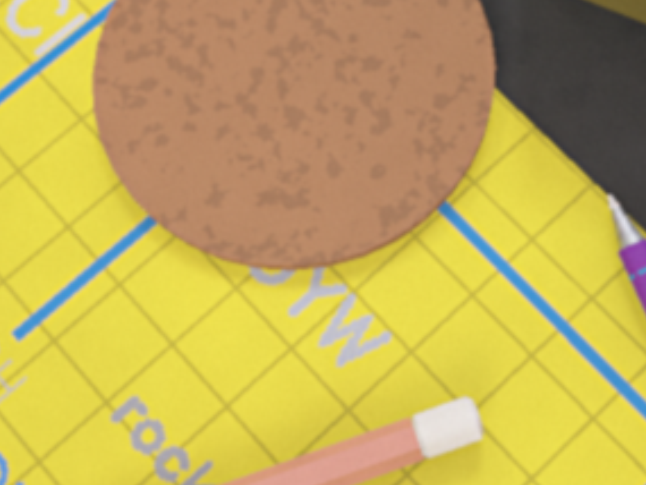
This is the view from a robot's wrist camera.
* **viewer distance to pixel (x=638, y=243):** 8.0 in
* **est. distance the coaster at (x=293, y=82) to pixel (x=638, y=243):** 3.4 in
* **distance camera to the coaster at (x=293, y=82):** 8.9 in
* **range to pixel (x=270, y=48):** 9.0 in
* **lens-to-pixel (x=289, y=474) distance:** 7.7 in
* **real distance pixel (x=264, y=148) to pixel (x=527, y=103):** 2.5 in
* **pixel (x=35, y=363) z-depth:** 8.6 in
